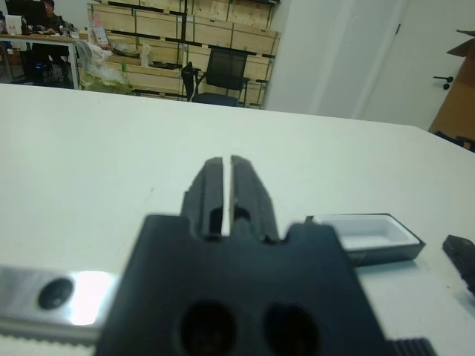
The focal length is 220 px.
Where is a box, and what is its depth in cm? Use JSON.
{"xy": [376, 230], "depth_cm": 22.2}
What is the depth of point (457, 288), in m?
0.183
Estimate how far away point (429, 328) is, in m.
0.148
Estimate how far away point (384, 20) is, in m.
2.190
